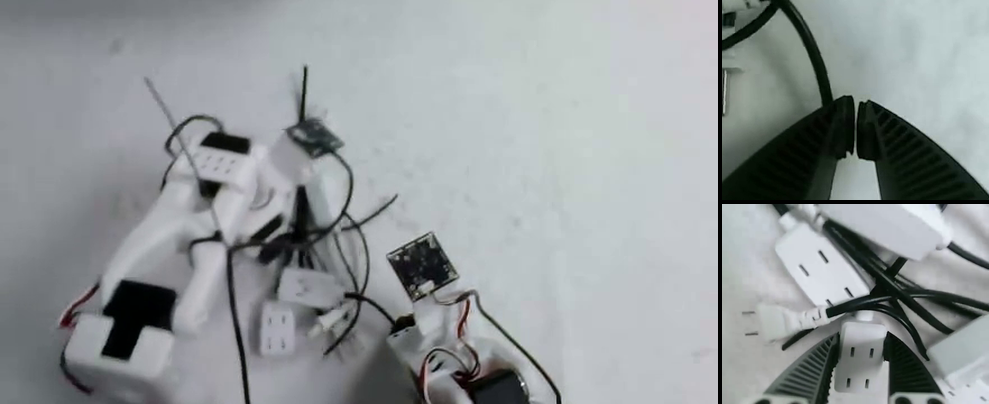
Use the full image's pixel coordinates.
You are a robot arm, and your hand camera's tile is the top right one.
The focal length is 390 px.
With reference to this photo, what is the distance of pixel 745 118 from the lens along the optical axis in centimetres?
13.9

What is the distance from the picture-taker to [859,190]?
0.139 metres

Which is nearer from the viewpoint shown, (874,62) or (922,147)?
(922,147)

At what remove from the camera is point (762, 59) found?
0.138 meters

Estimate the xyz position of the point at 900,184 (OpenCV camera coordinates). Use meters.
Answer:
(0.010, 0.019, 0.092)

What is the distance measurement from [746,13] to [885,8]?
4.9cm

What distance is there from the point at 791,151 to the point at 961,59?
0.227 feet

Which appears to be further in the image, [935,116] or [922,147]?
[935,116]

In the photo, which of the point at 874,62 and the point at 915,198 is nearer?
the point at 915,198

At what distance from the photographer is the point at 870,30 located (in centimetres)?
13.7

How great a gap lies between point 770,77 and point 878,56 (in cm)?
3.9

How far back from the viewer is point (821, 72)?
134 mm

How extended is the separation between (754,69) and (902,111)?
0.179 ft

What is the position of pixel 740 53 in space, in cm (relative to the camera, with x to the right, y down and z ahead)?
(-4.1, -1.7, 13.8)

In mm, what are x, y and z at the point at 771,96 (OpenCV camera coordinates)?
(-30, -1, 139)

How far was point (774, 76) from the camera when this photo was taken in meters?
0.139

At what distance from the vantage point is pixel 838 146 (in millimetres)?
118

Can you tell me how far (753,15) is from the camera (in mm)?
137

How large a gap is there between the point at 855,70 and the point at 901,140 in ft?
0.127

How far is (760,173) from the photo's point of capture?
9.7 centimetres
